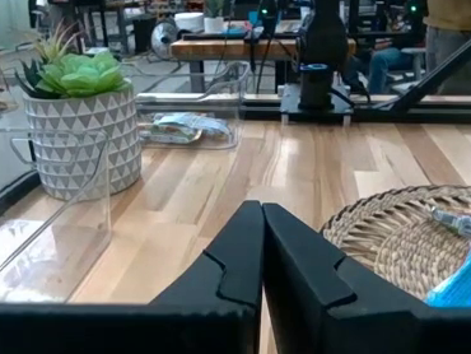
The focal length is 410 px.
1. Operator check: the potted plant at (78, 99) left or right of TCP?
left
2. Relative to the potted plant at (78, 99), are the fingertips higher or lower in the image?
lower
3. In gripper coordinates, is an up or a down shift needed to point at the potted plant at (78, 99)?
down
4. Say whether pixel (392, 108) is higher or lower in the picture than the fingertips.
higher
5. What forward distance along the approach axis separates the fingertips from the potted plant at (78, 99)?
about 352 mm
